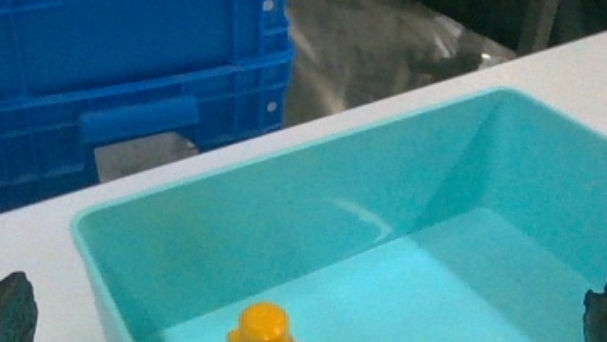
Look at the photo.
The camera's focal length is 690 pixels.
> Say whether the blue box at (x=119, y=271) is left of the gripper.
yes
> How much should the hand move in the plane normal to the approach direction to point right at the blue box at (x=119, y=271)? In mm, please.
left: 86 millimeters, down: 188 millimeters
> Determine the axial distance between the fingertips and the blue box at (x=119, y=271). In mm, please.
208 millimeters
